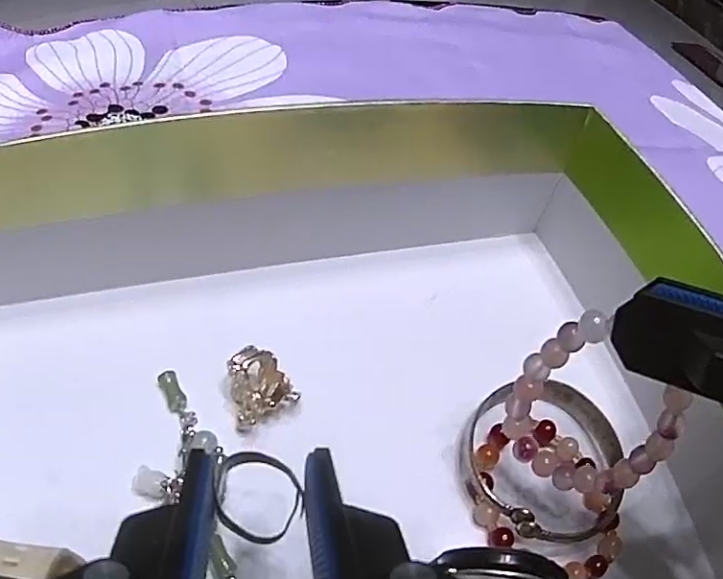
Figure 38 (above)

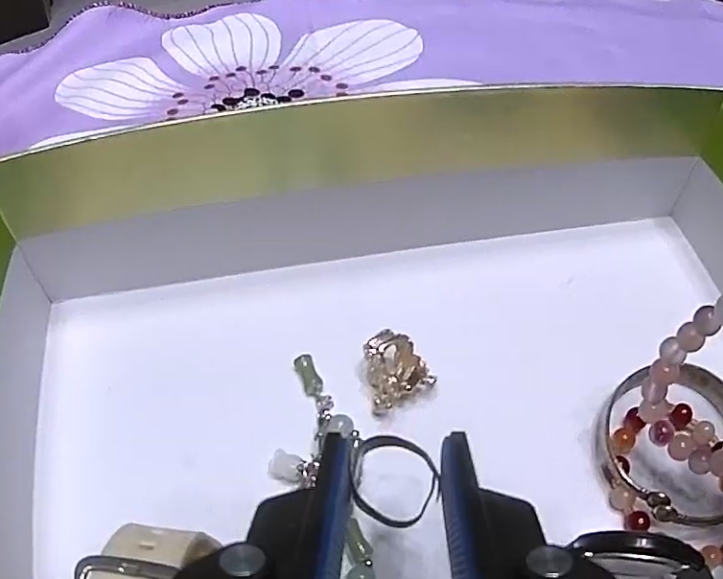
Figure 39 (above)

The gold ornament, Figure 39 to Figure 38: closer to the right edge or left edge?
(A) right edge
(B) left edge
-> B
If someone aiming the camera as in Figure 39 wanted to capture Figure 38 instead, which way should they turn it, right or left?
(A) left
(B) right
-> B
